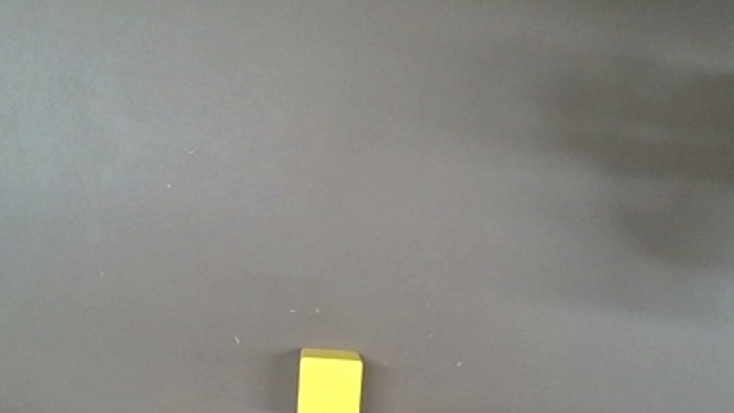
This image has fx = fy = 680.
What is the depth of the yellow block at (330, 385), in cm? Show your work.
Real size ≈ 5.0 cm
Endpoints: (298, 383), (361, 387)
Size in pixels = √((361 − 298)² + (387 − 383)²) = 63 px
Depth = focal length × real size / size in pixels = 680 × 5.0 / 63 = 54.0 cm
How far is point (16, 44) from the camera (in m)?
0.573
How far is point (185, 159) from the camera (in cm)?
57.8
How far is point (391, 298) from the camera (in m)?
0.585
